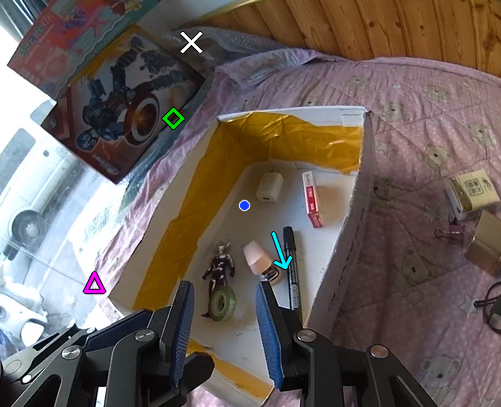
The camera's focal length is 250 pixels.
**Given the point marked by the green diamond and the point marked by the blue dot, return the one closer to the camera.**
point marked by the blue dot

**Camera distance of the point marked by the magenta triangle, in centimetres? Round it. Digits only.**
47

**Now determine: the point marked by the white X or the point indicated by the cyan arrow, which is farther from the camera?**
point marked by the white X

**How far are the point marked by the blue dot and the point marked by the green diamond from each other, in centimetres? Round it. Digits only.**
47

